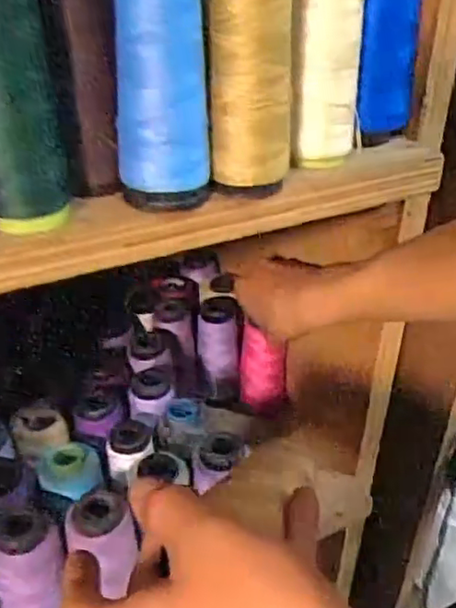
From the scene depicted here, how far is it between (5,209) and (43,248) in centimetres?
2.3

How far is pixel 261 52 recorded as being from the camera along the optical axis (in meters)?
0.28

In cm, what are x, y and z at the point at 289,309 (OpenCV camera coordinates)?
(4.6, 0.4, 45.6)

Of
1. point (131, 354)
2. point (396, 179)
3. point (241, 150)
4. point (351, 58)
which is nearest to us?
point (241, 150)

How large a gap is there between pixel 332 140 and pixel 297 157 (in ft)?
0.07

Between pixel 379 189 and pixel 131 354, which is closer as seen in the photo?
pixel 379 189

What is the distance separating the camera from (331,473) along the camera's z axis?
563 millimetres

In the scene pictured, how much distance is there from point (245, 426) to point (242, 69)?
420 millimetres

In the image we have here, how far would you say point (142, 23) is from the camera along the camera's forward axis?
0.26m

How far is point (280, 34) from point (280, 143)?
0.159 ft

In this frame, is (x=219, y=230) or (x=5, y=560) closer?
(x=219, y=230)

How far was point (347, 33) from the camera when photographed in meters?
0.33

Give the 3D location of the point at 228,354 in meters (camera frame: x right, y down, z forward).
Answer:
(0.000, 0.051, 0.612)

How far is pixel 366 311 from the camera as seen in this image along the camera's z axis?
0.42 metres

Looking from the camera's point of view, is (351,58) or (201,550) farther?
(351,58)

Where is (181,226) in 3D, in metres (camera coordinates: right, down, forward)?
(-0.023, -0.039, 0.308)

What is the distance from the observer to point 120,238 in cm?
29.6

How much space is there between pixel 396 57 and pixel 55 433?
1.128 feet

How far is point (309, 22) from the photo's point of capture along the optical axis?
0.32 metres

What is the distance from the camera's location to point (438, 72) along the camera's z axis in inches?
15.07

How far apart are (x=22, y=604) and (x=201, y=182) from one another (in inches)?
11.31

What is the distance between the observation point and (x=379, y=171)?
14.25 inches

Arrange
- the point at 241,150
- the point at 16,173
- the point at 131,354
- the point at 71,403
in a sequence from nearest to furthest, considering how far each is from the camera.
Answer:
1. the point at 16,173
2. the point at 241,150
3. the point at 71,403
4. the point at 131,354
